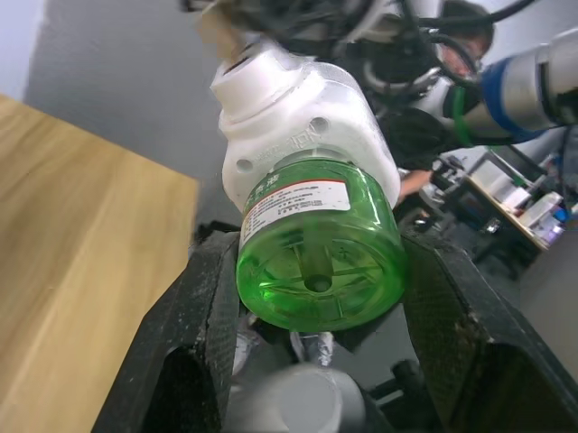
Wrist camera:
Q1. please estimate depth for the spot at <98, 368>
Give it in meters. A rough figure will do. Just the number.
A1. 0.25

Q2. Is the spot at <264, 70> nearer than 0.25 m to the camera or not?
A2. Yes

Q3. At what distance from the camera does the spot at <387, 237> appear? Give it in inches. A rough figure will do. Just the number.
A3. 3

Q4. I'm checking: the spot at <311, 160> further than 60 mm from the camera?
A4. Yes

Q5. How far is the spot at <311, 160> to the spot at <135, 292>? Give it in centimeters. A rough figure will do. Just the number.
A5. 28

